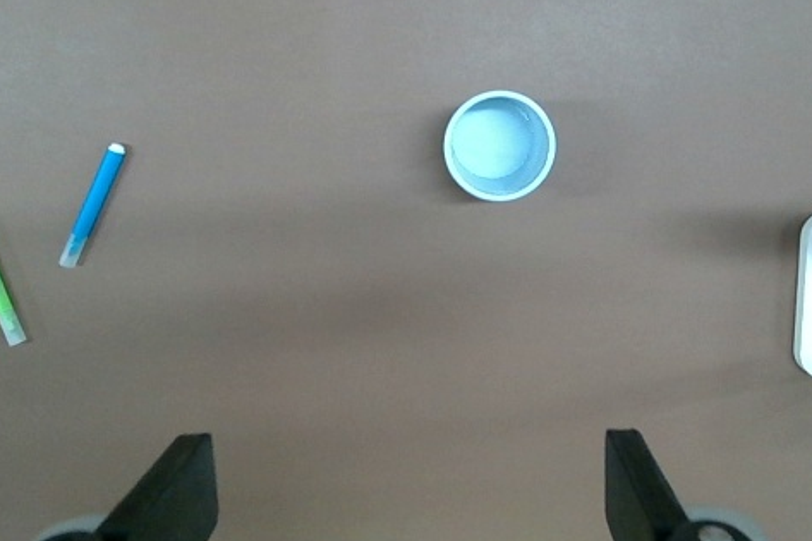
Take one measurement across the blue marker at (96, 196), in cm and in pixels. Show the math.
Real size ≈ 13.6 cm
Edge pixels: (66, 267), (120, 144)
Size in pixels = √((120 - 66)² + (267 - 144)²) = 134 px
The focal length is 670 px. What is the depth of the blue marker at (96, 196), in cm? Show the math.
Depth = focal length × real size / size in pixels = 670 × 13.6 / 134 = 68.0 cm
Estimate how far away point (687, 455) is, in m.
0.68
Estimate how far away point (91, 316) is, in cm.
66.3
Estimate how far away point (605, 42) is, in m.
0.62
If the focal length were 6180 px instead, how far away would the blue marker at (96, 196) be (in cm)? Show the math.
Depth = focal length × real size / size in pixels = 6180 × 13.6 / 134 = 627.2 cm
